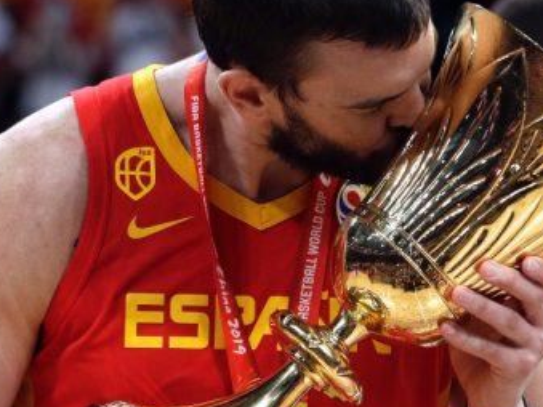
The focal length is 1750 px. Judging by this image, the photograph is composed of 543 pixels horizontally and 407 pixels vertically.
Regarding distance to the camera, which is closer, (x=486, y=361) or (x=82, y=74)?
(x=486, y=361)

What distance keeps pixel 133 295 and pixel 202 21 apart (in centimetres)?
39

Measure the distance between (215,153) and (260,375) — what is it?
0.33m

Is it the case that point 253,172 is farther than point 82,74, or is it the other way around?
point 82,74

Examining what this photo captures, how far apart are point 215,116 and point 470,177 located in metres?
0.46

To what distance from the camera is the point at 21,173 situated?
7.78 feet

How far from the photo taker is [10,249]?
7.65 ft

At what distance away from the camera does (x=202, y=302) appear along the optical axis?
2.42 m

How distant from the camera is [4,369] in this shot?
2.34 m

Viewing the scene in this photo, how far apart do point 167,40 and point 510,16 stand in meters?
8.27

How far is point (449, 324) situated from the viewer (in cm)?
215

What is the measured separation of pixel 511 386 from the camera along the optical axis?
2.21 metres

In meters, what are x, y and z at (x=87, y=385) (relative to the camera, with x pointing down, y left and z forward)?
(0.25, 0.25, 2.38)

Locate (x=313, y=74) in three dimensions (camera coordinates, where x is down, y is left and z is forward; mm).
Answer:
(-167, -54, 2265)

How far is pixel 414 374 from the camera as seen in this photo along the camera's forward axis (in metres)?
2.45

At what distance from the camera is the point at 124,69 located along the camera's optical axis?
1207cm

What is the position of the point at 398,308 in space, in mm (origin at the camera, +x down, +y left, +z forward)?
(130, -157, 2167)

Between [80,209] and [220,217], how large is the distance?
20 cm

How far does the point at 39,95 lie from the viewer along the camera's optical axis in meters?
12.1

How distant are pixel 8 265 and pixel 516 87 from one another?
71 centimetres
